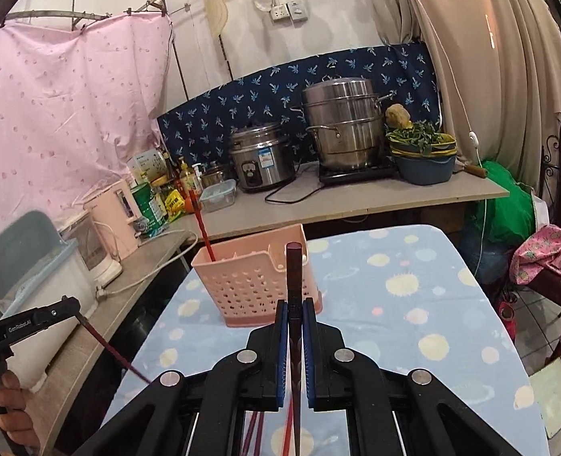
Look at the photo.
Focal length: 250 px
1. Work out how far point column 443, row 107 is from the camera's viewpoint. (Unit: m)
It's roughly 0.834 metres from the lens.
2. Work out how far point column 196, row 60 is from the camera's viewpoint. (Unit: m)
It's roughly 1.108 metres from the lens.
3. Work out how far point column 396, row 317 is from the camera's viewpoint. (Unit: m)
It's roughly 0.341 metres from the lens.
4. Work out how far point column 497, row 149 is from the camera's viewpoint. (Unit: m)
It's roughly 0.847 metres from the lens.
